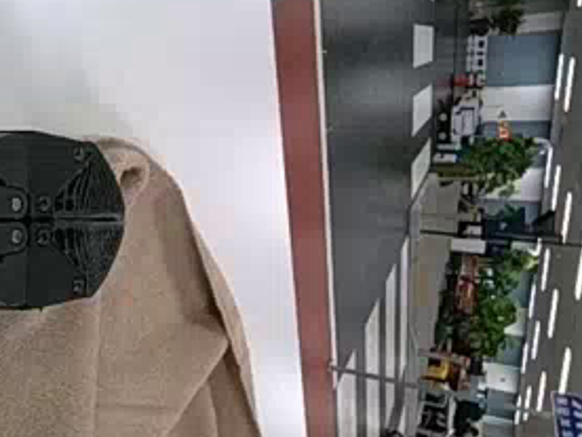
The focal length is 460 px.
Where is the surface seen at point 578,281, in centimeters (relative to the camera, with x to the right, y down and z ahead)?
(505.8, 111.6, 814.3)

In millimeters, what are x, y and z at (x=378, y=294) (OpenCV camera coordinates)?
(964, 843, 5099)

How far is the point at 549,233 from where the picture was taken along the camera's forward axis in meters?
6.09

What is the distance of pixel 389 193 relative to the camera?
17.222 feet

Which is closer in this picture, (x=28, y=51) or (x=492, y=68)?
(x=28, y=51)

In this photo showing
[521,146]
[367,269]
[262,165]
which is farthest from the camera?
[521,146]

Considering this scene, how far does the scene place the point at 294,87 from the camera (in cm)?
269.3

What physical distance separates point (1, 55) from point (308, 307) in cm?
299.6

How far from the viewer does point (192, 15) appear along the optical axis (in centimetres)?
41.4

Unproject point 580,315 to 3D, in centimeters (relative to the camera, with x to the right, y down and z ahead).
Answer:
(487.2, 163.6, 778.2)

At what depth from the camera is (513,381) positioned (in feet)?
41.54

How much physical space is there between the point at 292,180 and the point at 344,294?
1.54m

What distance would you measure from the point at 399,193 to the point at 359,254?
1.86m

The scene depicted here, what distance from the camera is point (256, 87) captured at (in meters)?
0.52

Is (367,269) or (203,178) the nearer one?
(203,178)

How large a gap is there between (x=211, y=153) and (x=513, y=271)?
1357.1 centimetres

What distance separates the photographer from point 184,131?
421 mm

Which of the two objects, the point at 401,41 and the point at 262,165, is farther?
the point at 401,41

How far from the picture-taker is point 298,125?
2775 mm

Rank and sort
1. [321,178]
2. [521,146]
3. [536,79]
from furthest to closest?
[536,79], [521,146], [321,178]

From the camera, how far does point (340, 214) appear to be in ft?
12.04

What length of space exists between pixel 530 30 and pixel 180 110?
15099 mm

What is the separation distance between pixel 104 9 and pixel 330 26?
10.126ft
